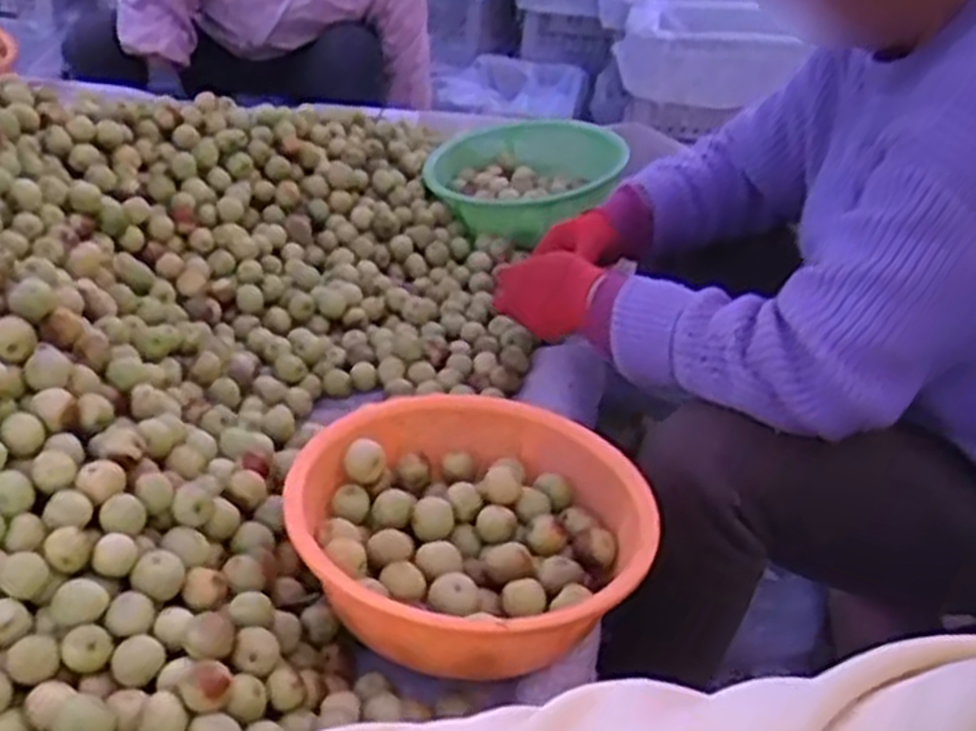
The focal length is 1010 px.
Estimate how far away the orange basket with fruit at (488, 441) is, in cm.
77.2
